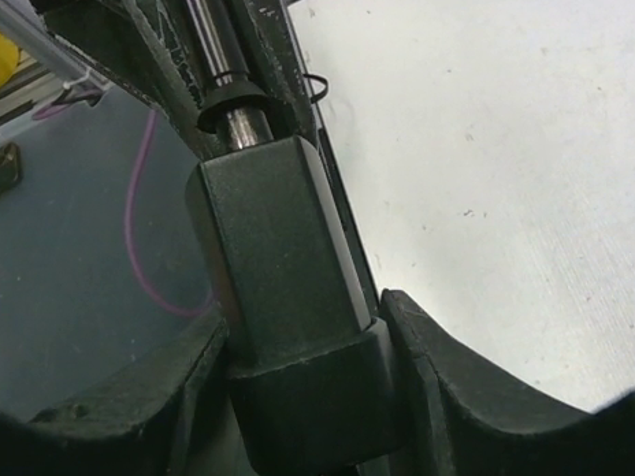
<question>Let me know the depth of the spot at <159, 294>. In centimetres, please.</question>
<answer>Its depth is about 67.3 cm.</answer>
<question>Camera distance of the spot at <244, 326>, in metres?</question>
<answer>That's 0.102 m.</answer>
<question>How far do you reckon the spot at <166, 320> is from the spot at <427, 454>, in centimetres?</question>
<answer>Approximately 60.7 cm.</answer>
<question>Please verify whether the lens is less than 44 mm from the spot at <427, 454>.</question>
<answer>no</answer>
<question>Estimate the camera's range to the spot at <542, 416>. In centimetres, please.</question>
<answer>That's 6.9 cm.</answer>
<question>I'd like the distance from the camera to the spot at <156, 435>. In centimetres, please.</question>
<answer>It's 6.6 cm away.</answer>
